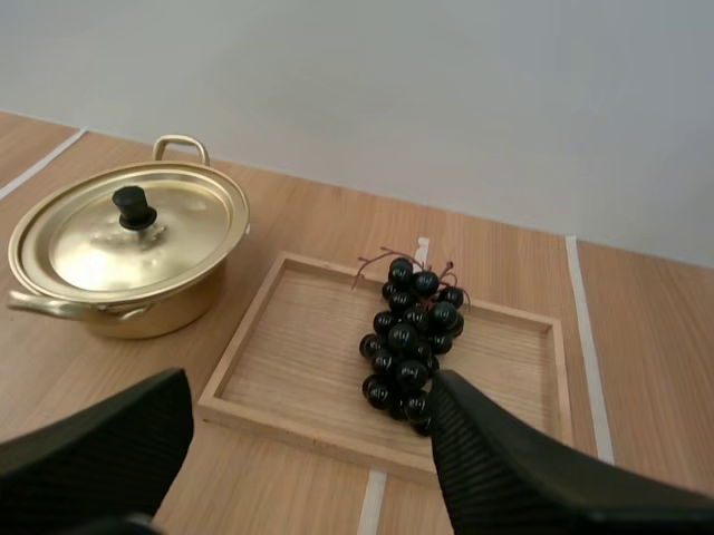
the black knob aperture needed (inches)	0.9
the pot width (real) (inches)	6.8
length estimate for the black knob (inches)	1.3
